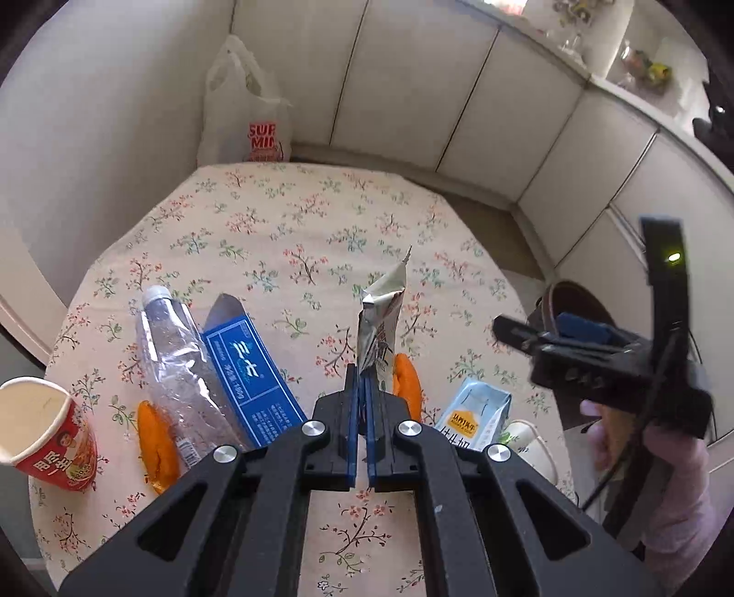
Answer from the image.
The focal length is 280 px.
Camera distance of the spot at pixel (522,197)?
It's about 1015 mm away.

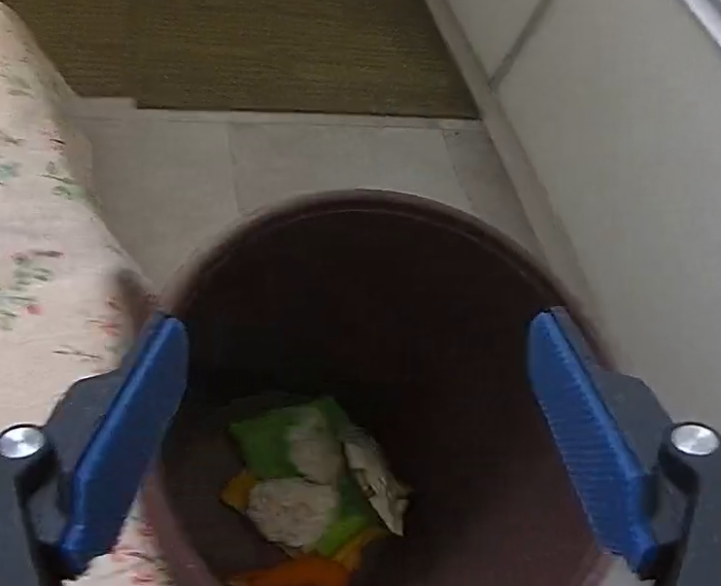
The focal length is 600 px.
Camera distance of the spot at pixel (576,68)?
It's about 599 mm away.

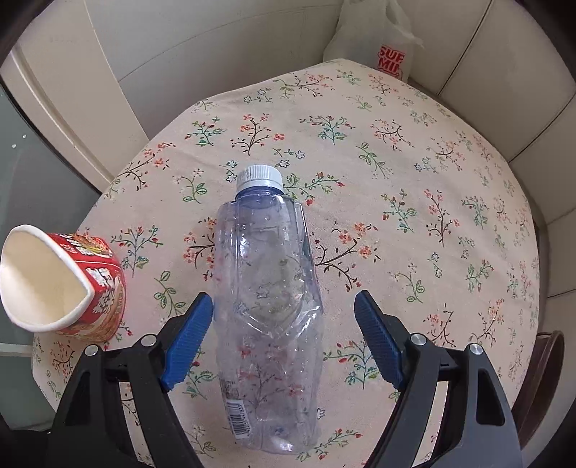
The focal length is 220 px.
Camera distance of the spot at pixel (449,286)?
It's about 163 mm away.

